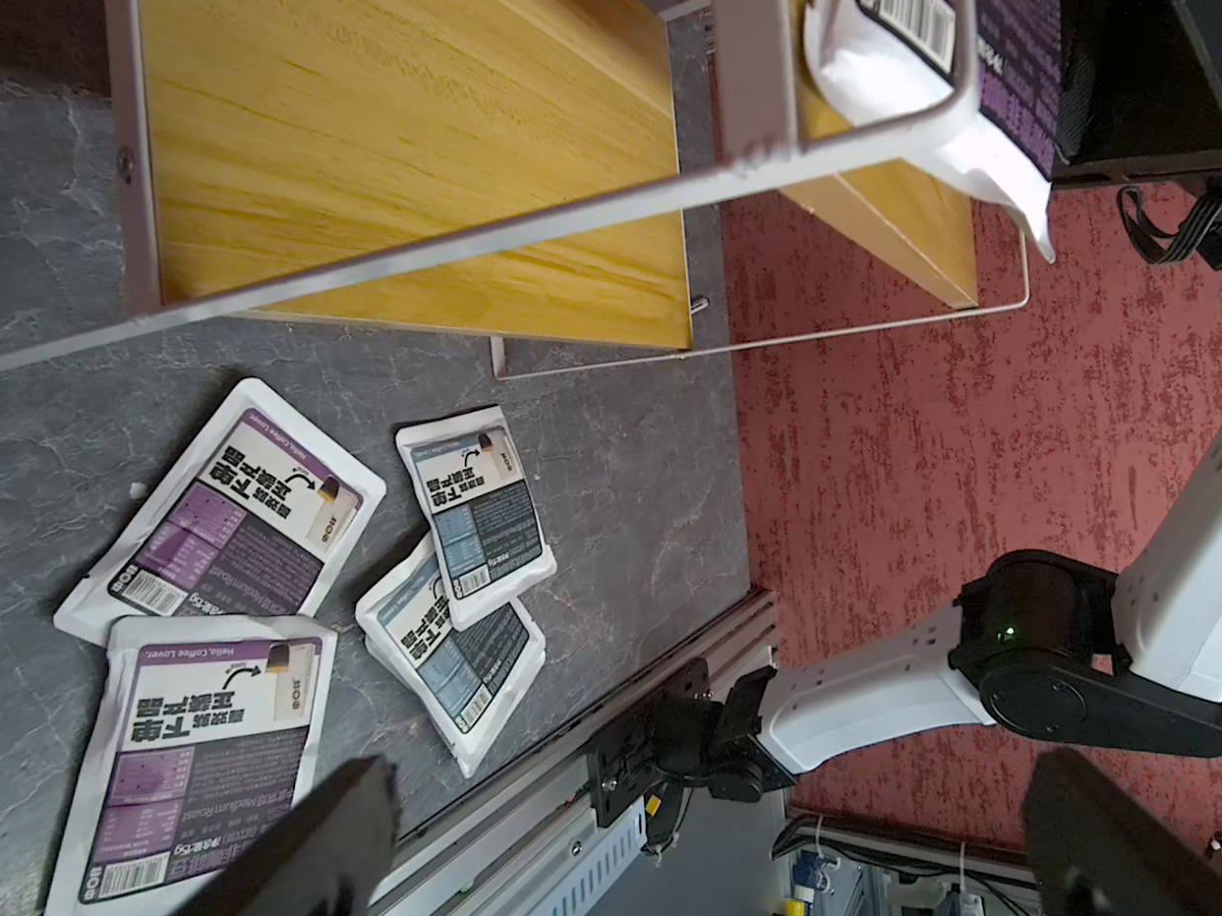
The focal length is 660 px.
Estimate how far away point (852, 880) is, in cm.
109.2
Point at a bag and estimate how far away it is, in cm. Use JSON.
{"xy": [242, 531], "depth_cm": 32.3}
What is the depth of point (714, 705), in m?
0.600
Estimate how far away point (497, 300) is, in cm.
27.8
